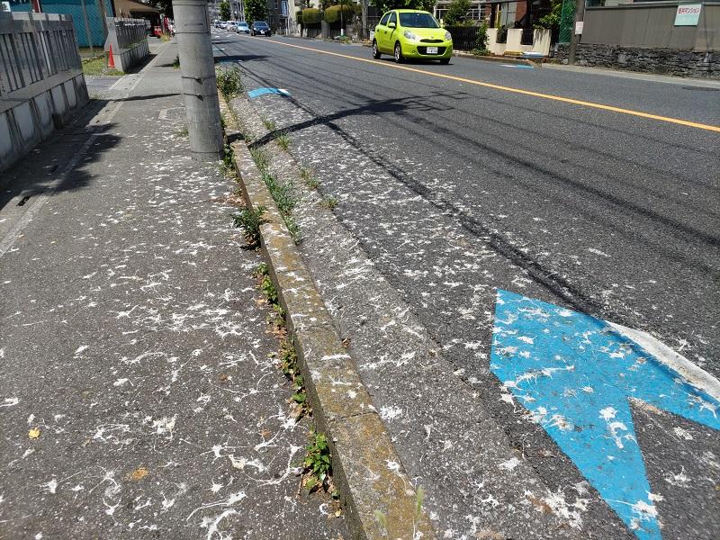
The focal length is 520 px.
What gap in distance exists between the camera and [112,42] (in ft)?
55.8

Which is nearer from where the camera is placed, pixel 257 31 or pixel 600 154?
pixel 600 154

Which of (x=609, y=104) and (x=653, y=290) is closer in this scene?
(x=653, y=290)

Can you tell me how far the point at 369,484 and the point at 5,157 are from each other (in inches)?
249

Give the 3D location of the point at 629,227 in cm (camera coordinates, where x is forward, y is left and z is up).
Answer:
(394, -206, 33)

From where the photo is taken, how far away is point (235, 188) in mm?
5250

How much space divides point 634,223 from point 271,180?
309cm

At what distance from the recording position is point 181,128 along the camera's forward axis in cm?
808

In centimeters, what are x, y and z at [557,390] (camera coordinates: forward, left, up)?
(225, -86, -53)

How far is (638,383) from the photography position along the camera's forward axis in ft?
7.48

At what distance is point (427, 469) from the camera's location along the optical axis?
1.89m

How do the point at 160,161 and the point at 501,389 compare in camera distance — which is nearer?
the point at 501,389

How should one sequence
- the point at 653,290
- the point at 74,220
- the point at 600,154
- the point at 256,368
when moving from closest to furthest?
the point at 256,368
the point at 653,290
the point at 74,220
the point at 600,154

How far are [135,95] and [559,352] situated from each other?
1194 cm

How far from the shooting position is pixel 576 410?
214 cm

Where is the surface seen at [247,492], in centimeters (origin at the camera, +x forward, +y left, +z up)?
(190, 42, -82)

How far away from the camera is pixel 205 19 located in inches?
219

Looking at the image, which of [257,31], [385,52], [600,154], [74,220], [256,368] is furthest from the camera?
[257,31]

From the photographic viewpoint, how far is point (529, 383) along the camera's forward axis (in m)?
2.30

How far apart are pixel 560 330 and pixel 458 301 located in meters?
0.58

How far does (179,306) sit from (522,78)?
505 inches

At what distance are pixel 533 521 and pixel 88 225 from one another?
408cm

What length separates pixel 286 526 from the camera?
178cm
